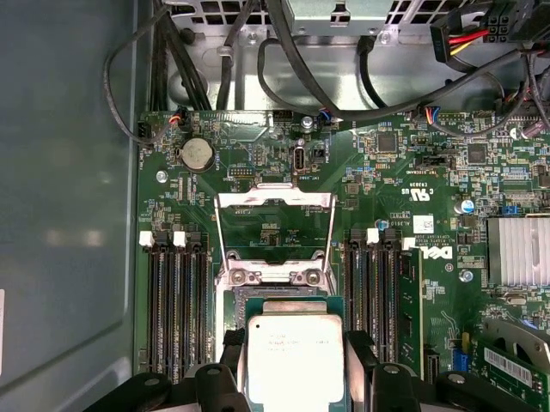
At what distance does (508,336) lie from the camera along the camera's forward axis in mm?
170

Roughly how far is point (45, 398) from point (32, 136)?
0.349 ft

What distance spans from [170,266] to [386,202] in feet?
0.471

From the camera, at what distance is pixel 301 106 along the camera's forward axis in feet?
0.775

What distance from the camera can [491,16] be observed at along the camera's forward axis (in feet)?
0.507

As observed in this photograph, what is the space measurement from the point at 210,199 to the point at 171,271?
5.2cm

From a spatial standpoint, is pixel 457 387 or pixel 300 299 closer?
pixel 457 387

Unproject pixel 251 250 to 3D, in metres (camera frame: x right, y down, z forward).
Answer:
(-0.015, 0.025, 0.218)

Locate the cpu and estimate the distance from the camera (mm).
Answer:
[296, 357], 146 mm

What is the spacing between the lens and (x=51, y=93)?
139mm

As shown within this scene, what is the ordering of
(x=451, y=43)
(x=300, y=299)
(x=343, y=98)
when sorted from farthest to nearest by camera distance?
1. (x=343, y=98)
2. (x=451, y=43)
3. (x=300, y=299)

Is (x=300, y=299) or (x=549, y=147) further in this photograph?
(x=549, y=147)

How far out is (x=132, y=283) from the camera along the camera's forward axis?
0.706 ft

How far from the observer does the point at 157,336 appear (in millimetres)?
214

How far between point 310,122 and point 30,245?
16.5cm

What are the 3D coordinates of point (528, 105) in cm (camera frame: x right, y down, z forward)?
(16.3, -6.8, 21.5)

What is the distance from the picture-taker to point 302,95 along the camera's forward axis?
0.780ft

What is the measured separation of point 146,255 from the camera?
0.710 ft
